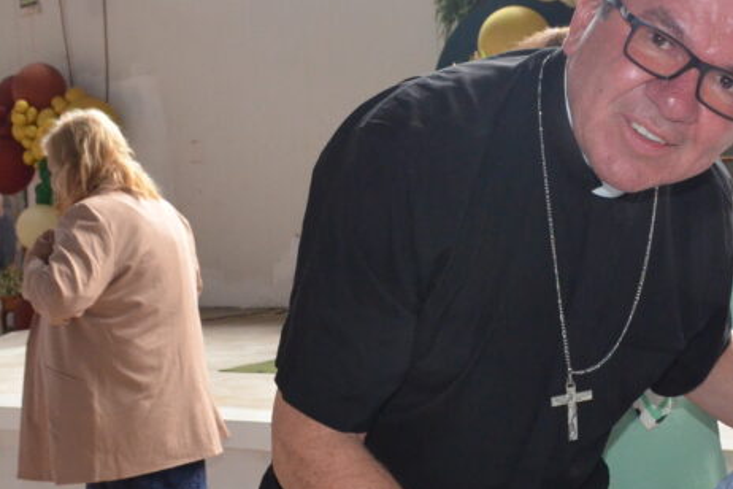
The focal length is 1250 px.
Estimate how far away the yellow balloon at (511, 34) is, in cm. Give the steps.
Opposite edges: (477, 43), (546, 22)
Physical size ≈ 33.6 cm
Apparent size = √((546 − 477)² + (43 − 22)²) = 72 px
Distance from the camera = focal length × physical size / apparent size = 1250 × 33.6 / 72 = 583.3 cm
